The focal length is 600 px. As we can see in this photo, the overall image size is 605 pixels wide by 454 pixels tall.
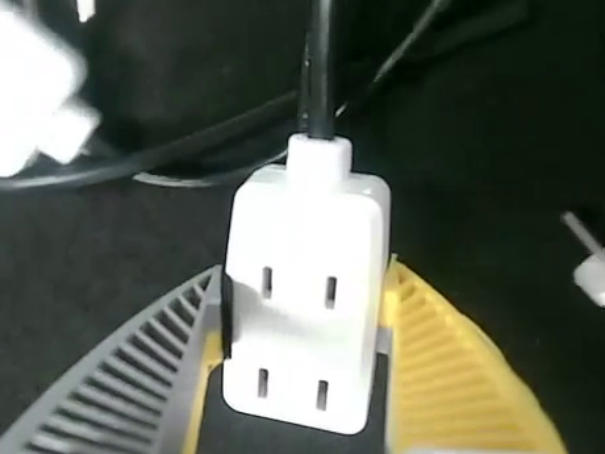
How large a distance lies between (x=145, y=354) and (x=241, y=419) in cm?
4.8

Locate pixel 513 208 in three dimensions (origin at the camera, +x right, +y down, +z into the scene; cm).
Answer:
(4.4, -0.4, 12.9)

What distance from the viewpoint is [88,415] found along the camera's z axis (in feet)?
0.281

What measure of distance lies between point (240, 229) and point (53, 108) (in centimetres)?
4.6

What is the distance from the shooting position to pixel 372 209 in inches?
4.53

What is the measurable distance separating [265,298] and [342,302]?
1.6 centimetres

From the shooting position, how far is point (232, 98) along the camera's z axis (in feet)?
0.406

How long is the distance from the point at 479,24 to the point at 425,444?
0.259ft

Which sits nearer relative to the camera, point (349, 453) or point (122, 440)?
point (122, 440)

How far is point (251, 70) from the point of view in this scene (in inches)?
4.80

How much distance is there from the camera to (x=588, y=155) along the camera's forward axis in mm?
124

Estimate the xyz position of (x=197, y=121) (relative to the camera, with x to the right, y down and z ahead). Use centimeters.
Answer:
(-2.2, -2.2, 12.5)

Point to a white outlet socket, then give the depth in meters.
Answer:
(307, 334), 0.122 meters

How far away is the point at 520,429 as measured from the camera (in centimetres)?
8.6

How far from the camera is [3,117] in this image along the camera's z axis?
0.118 metres

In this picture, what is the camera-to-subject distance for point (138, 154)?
125mm

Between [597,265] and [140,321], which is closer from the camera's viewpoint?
[140,321]

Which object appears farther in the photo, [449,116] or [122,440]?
[449,116]
